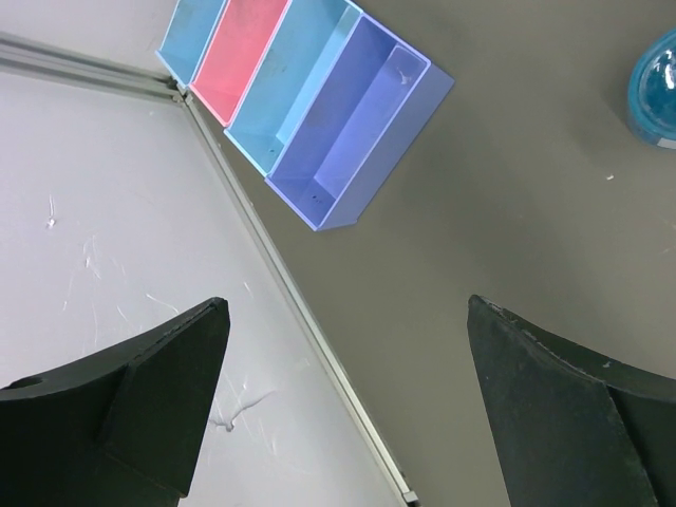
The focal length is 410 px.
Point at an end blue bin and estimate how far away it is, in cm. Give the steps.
Pixel: (381, 92)
Opposite edges: (313, 102), (396, 162)
Apparent size = √((396 − 313)² + (162 − 102)²) = 102 px
Real size ≈ 9.3 cm
Distance from the camera = focal length × real size ÷ apparent size = 410 × 9.3 ÷ 102 = 37.4 cm
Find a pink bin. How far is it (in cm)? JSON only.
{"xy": [245, 32], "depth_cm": 43.8}
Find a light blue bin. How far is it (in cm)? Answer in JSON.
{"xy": [315, 29], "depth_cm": 40.0}
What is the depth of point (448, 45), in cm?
35.9
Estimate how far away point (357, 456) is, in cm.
50.2
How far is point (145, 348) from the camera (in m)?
0.097
